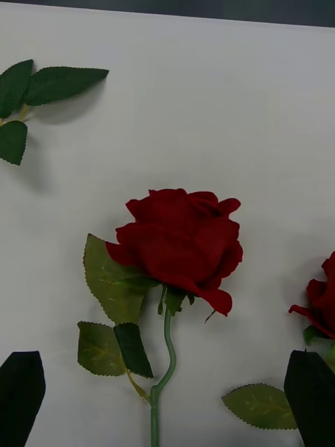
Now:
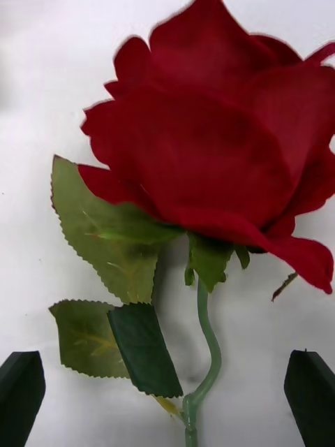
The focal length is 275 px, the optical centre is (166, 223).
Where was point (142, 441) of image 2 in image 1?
[122, 418]
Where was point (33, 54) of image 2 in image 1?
[70, 163]
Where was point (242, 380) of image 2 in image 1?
[188, 376]
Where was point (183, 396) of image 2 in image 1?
[151, 386]
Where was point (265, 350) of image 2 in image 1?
[202, 357]
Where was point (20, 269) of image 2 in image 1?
[49, 301]
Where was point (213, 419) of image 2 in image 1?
[169, 402]
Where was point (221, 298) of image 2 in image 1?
[177, 323]
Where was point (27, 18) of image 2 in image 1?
[69, 141]
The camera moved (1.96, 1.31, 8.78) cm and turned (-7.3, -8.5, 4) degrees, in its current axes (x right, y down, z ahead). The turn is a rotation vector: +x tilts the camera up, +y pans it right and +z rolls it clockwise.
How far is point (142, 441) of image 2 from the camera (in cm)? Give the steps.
Match in image 1: (122, 418)
Lens distortion: small
Without the rotation = (122, 418) rotated by (7.3, 8.5, -4) degrees = (176, 369)
Parallax in y = 369 - 441 = -72 px
Pixels from centre = 369 - 223 = 146 px
Depth = (focal length * move down - pixels from centre * move ahead) / parallax = (275 * 1.31 - 146 * 8.78) / (-72) = (360.25 - 1281.88) / (-72) = -921.63 / (-72) = 12.8 cm
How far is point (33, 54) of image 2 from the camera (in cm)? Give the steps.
Match in image 1: (70, 163)
Lens distortion: small
Without the rotation = (70, 163) rotated by (7.3, 8.5, -4) degrees = (106, 134)
Parallax in y = 134 - 54 = 80 px
Pixels from centre = 134 - 223 = -89 px
Depth = (focal length * move down - pixels from centre * move ahead) / parallax = (275 * 1.31 - (-89) * 8.78) / 80 = (360.25 - (-781.42)) / 80 = 1141.67 / 80 = 14.3 cm
